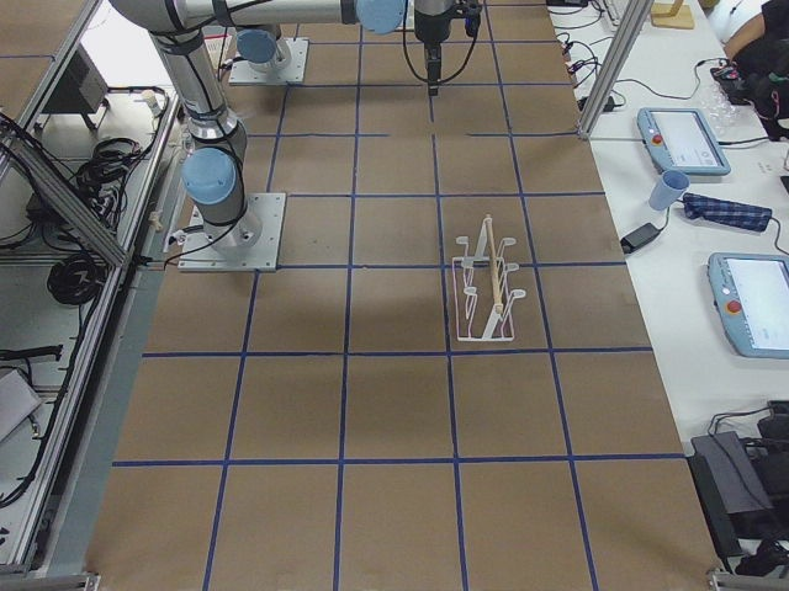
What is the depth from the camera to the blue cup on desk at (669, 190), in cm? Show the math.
Edges: (659, 209), (679, 171)
True size ≈ 12.4 cm
Apparent size = √((679 - 659)² + (209 - 171)²) = 43 px
Focal length ≈ 450 px
Distance from the camera = focal length · true size / apparent size = 450 · 12.4 / 43 = 129.8 cm
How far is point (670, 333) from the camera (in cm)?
116.6
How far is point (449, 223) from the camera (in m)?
1.254
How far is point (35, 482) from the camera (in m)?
1.545
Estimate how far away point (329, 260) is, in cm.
119.2
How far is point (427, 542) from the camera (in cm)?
87.2
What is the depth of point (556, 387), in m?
1.021
